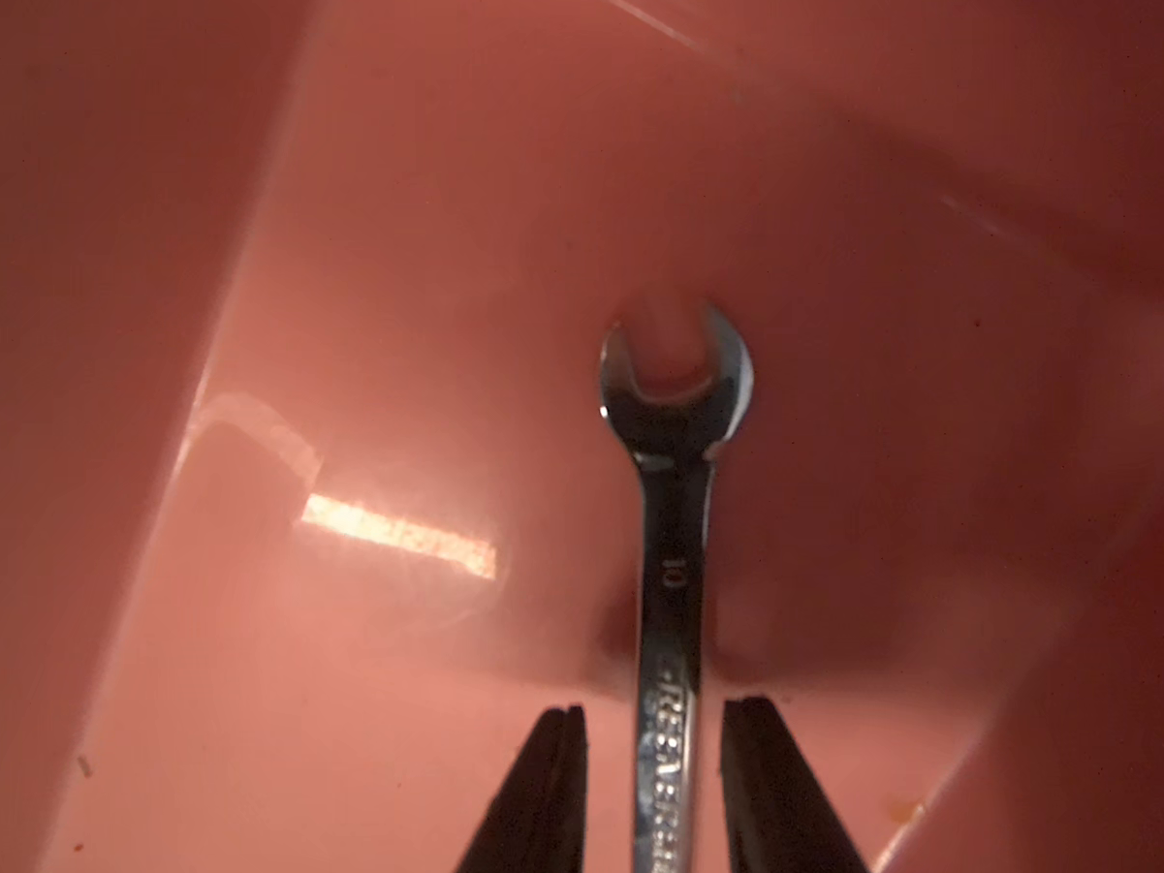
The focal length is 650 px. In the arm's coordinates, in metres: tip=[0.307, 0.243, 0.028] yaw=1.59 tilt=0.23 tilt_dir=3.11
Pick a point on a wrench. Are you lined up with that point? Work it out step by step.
Wrench: at (672, 434)
Going straight down, the gripper lands at: (667, 728)
Error right in the image ≈ 0.001 m
Error up in the image ≈ 0.045 m
Image right, in the arm's axes = (cos(yaw), sin(yaw)) = (cos(1.59), sin(1.59)) = (-0.019, 1.000)
Image up, in the arm's axes = (-sin(yaw), cos(yaw)) = (-1.000, -0.019)
Move = error right × image right + error up × image up = 0.001 × (-0.019, 1.000) + 0.045 × (-1.000, -0.019) = (-0.045, 0.000) m
Goal = tip + move = (0.307, 0.243) + (-0.045, 0.000) = (0.262, 0.243) m
Distance to move = √((-0.045)² + 0.000²) = 0.045 m
Lined up (within 0.02 m)? 0.045 ≥ 0.02, so no
